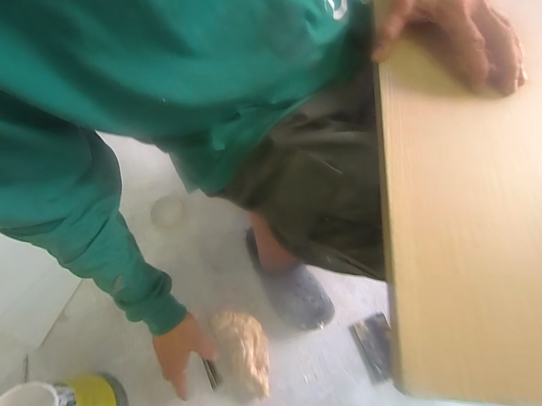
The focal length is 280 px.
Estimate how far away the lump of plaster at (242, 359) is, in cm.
54.8
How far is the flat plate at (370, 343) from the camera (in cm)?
56.8
